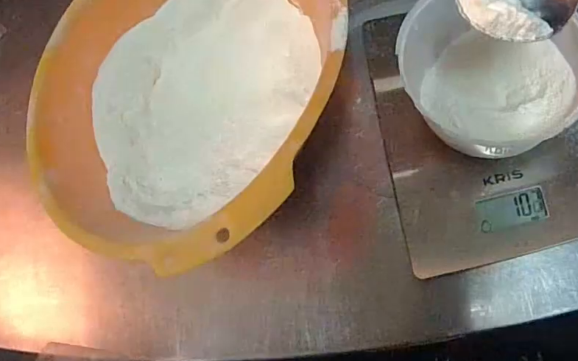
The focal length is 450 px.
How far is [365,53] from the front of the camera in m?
0.33

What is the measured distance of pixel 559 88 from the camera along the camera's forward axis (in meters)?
0.23

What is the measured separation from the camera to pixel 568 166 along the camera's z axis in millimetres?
253

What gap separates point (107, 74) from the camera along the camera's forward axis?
12.94 inches

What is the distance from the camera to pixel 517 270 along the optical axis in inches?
10.15

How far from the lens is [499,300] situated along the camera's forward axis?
258mm

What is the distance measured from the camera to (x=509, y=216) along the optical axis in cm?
26.1

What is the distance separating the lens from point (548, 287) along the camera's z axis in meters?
0.25

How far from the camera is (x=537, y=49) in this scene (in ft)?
0.83
